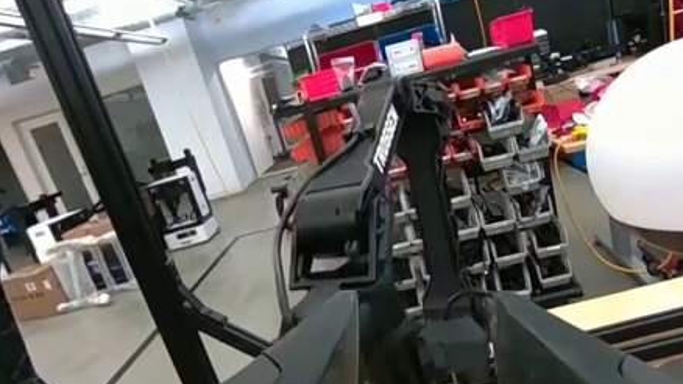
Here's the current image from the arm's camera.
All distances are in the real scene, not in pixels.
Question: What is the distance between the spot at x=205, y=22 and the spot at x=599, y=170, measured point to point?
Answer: Just about 568.7 cm.

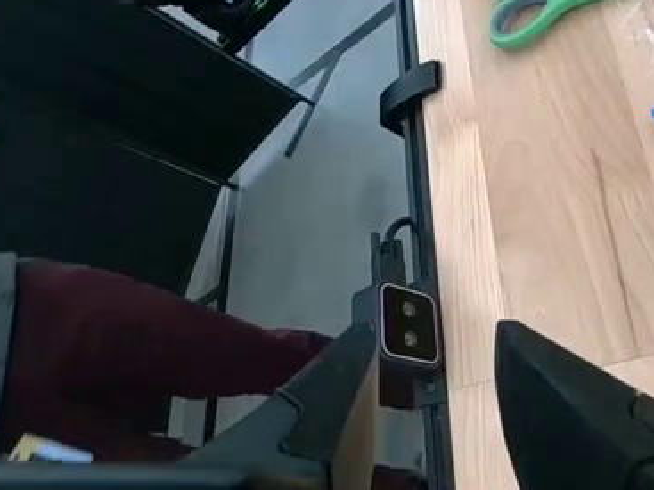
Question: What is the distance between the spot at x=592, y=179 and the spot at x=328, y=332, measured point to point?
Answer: Just about 143.9 cm.

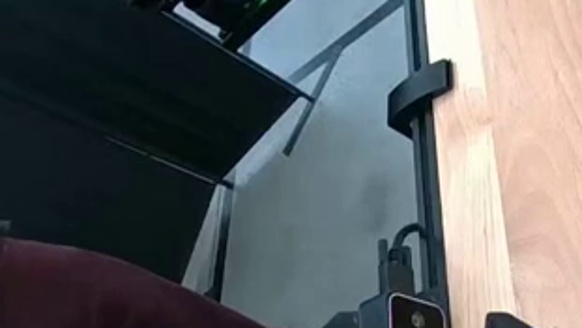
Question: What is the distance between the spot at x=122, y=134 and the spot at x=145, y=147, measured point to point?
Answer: Just about 10.4 cm.

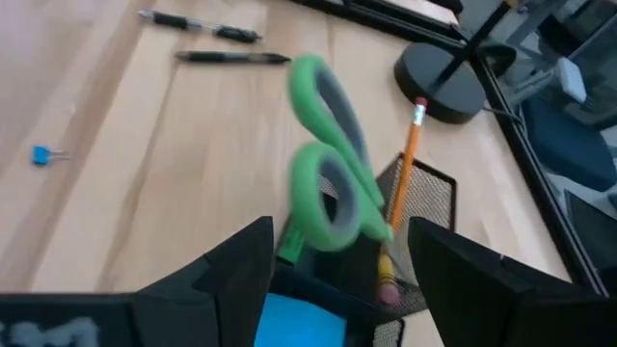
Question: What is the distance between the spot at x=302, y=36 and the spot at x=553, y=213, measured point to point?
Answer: Just about 42.4 cm.

